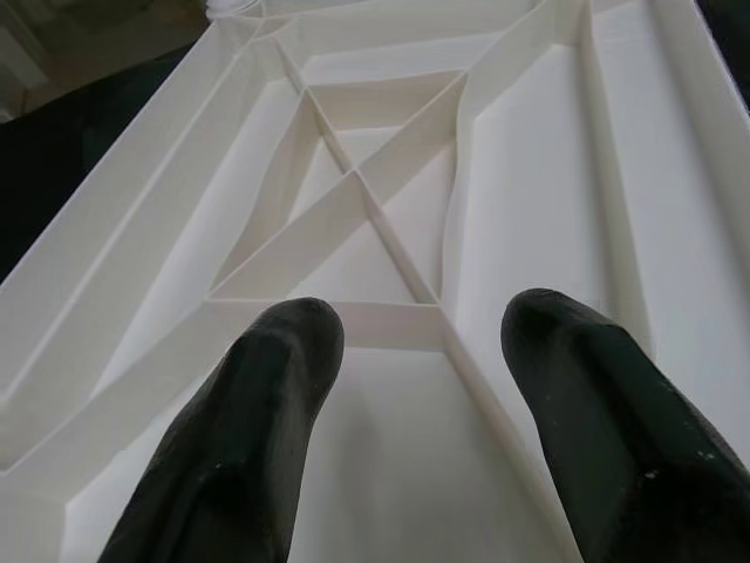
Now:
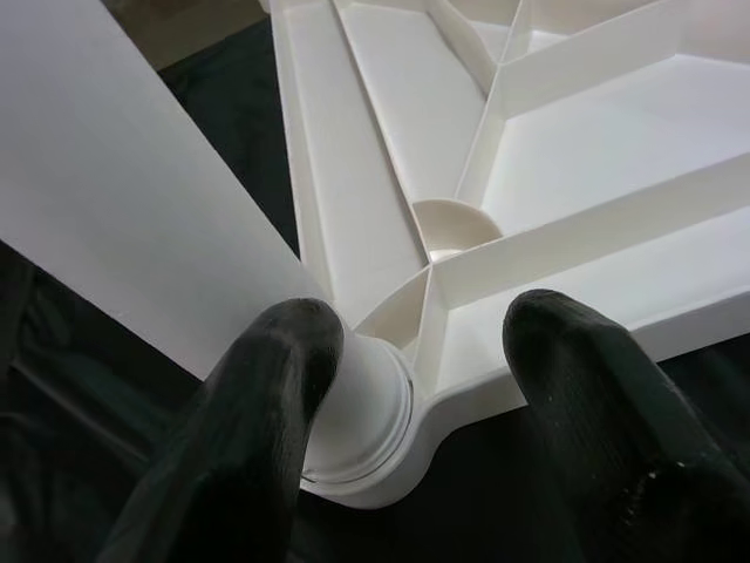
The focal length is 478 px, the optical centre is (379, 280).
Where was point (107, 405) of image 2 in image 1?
out of view
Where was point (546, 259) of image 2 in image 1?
[398, 337]
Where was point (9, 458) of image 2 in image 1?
out of view
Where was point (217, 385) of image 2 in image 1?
on the gripper
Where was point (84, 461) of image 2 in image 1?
out of view
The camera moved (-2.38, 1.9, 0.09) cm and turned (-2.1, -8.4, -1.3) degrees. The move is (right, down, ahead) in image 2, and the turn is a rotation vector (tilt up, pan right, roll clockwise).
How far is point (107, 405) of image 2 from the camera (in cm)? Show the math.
In image 1: out of view, so can't triangulate
Depth by eye ≈ 21.2 cm
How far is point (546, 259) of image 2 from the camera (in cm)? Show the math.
In image 1: (398, 337)
Lens distortion: small
Corrected for the turn = (398, 337) rotated by (2.1, 8.4, 1.3) degrees = (468, 321)
Parallax in x = 468 - 546 = -78 px
Pixels from centre = 468 - 379 = 89 px
Depth = (focal length * move right - pixels from centre * move ahead) / parallax = (478 * (-2.38) - 89 * 0.09) / (-78) = (-1137.64 - 8.01) / (-78) = -1145.65 / (-78) = 14.7 cm
